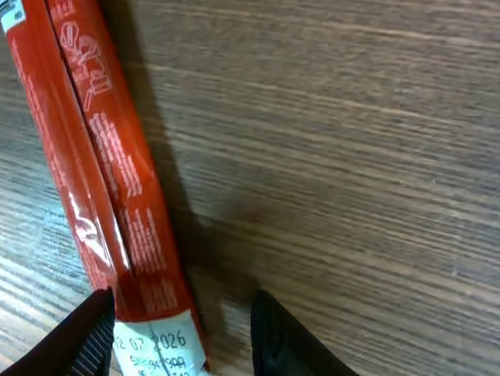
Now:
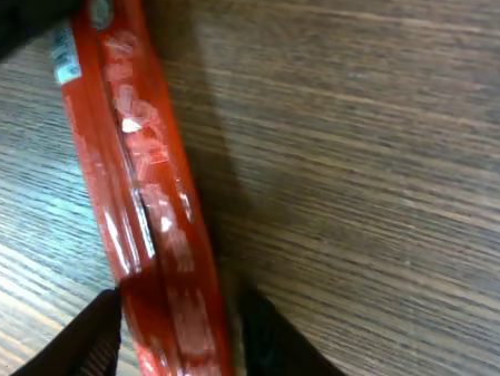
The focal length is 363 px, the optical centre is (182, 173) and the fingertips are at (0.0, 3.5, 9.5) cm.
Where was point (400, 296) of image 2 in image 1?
[446, 308]
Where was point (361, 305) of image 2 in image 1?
[405, 318]
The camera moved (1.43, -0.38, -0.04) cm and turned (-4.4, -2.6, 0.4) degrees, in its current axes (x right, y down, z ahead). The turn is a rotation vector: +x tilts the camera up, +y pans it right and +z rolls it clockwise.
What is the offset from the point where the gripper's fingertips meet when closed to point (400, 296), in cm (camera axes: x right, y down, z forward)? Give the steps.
Match in image 1: (446, 308)
Lens distortion: small
Without the rotation = (446, 308) rotated by (4.4, 2.6, -0.4) degrees = (466, 279)
Shift in x = 466 − 400 = 66 px
Pixels from centre = 466 − 182 = 284 px
Depth = (focal length × move right − pixels from centre × move ahead) / shift = (363 × 1.43 − 284 × (-0.04)) / 66 = (519.09 − (-11.36)) / 66 = 530.45 / 66 = 8.0 cm
Right of the camera = (x − centre x) × depth / focal length = (400 − 182) × 8.0 / 363 = 4.8 cm
Down from the camera = (y − centre y) × depth / focal length = (296 − 173) × 8.0 / 363 = 2.7 cm
From the fingertips = (right, down, depth) − fingertips = (4.8, 2.7, 8.0) − (0.0, 3.5, 9.5) = (4.8, -0.8, -1.5) cm
Is that point where the fingertips would close? maybe
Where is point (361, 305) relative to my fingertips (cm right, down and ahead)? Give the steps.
Match in image 1: (405, 318)
Lens distortion: small
Without the rotation = (405, 318) rotated by (4.4, 2.6, -0.4) degrees = (423, 289)
Shift in x = 423 − 361 = 62 px
Pixels from centre = 423 − 182 = 241 px
Depth = (focal length × move right − pixels from centre × move ahead) / shift = (363 × 1.43 − 241 × (-0.04)) / 62 = (519.09 − (-9.64)) / 62 = 528.73 / 62 = 8.5 cm
Right of the camera = (x − centre x) × depth / focal length = (361 − 182) × 8.5 / 363 = 4.2 cm
Down from the camera = (y − centre y) × depth / focal length = (305 − 173) × 8.5 / 363 = 3.1 cm
From the fingertips = (right, down, depth) − fingertips = (4.2, 3.1, 8.5) − (0.0, 3.5, 9.5) = (4.2, -0.4, -1.0) cm
Is that point where the fingertips would close? maybe
